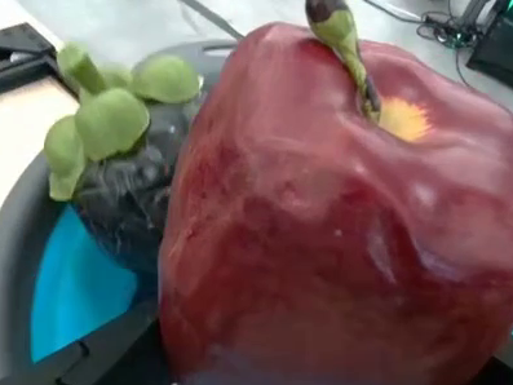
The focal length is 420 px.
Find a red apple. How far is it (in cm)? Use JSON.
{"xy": [355, 221], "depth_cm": 5.8}
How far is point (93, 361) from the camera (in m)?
0.07
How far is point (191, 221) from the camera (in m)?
0.07
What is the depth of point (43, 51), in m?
0.47
